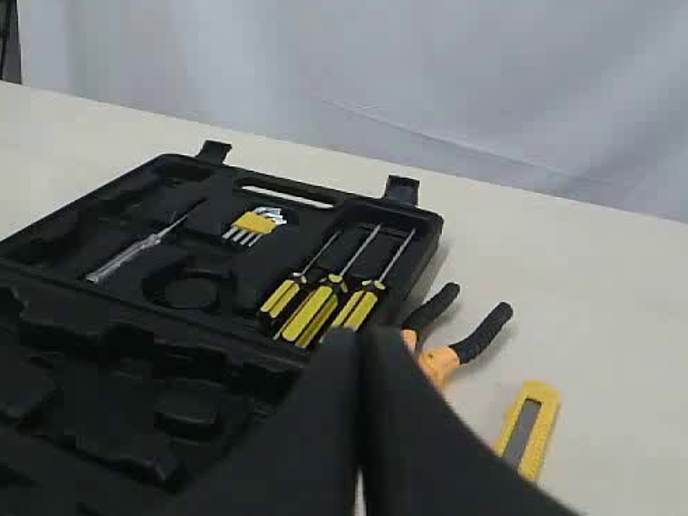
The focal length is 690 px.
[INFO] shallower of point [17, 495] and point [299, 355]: point [17, 495]
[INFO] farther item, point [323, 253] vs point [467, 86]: point [467, 86]
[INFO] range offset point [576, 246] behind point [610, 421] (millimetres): 179
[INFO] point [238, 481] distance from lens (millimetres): 70
